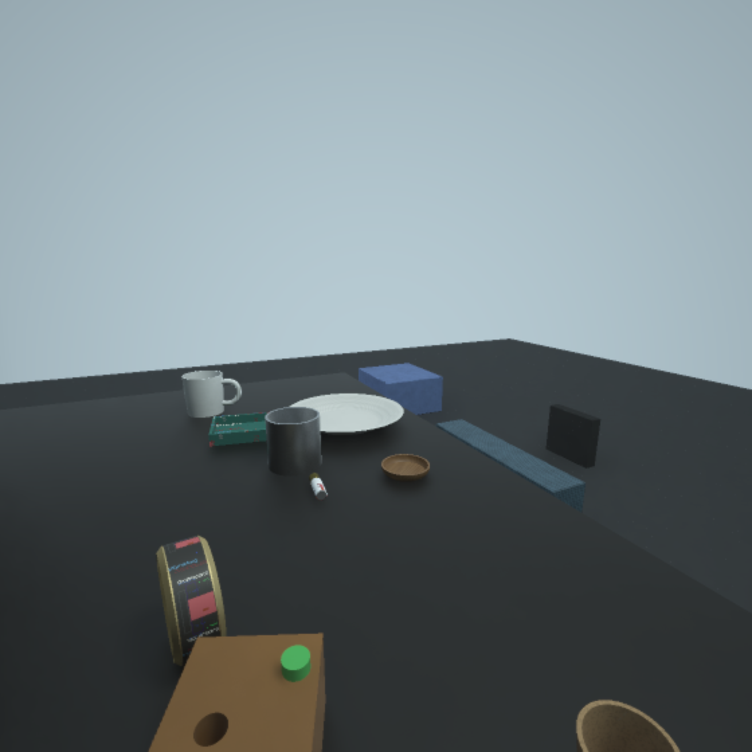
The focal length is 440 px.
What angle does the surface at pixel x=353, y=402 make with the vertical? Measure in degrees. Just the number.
67

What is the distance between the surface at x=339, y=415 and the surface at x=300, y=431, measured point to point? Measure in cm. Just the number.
25

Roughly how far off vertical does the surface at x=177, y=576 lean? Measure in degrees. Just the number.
60

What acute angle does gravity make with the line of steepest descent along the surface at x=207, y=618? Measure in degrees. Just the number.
14

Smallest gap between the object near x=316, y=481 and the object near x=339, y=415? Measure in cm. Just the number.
13

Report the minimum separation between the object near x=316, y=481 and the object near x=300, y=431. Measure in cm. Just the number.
3

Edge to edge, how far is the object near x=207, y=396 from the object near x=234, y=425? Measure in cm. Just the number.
6

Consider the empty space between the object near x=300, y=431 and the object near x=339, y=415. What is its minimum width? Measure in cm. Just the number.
1

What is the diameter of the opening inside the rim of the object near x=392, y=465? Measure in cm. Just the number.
6

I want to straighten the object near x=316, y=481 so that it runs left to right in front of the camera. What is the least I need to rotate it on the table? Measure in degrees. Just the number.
71

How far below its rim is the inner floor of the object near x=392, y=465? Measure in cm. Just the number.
1

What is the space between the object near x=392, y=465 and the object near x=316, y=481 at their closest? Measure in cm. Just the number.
9

